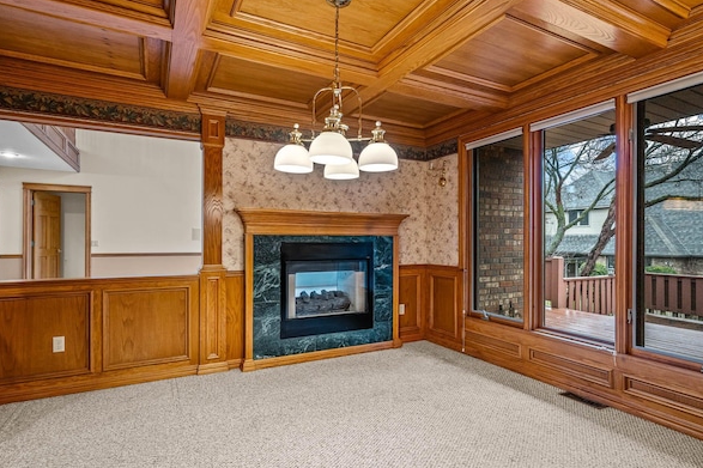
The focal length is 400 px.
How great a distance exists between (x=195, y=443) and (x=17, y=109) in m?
2.84

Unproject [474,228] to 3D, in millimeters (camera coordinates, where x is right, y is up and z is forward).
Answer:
(1327, 64, 4338)

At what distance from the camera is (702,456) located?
7.48 feet

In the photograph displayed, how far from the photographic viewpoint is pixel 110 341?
130 inches

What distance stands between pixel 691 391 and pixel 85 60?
15.5 ft

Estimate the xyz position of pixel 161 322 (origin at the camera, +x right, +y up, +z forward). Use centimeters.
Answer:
(-170, -79, 350)

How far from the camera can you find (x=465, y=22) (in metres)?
2.38

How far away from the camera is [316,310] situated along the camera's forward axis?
166 inches

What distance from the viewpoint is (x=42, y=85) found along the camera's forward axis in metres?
3.05

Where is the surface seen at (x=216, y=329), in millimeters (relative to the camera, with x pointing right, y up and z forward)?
(-1263, -893, 3669)

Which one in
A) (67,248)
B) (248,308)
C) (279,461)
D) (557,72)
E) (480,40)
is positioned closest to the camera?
(279,461)

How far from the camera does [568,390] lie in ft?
10.6

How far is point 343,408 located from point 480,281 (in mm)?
2174

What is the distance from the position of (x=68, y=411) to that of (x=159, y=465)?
1.20 metres

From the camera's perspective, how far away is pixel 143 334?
343 cm

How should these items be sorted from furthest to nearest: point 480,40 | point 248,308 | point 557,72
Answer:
1. point 248,308
2. point 557,72
3. point 480,40

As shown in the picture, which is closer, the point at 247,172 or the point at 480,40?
the point at 480,40

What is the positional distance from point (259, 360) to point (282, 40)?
2.78 meters

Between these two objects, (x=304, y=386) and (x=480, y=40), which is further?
(x=304, y=386)

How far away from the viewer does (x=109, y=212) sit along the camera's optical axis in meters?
6.13

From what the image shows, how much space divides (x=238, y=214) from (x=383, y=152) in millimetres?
1913

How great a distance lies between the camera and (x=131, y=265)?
20.4 ft

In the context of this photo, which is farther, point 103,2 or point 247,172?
point 247,172
